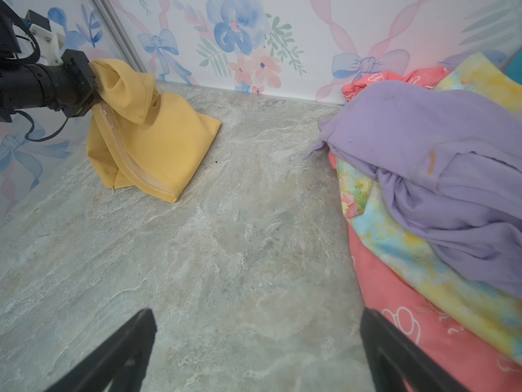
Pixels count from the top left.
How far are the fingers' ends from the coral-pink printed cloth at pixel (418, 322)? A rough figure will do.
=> 25 centimeters
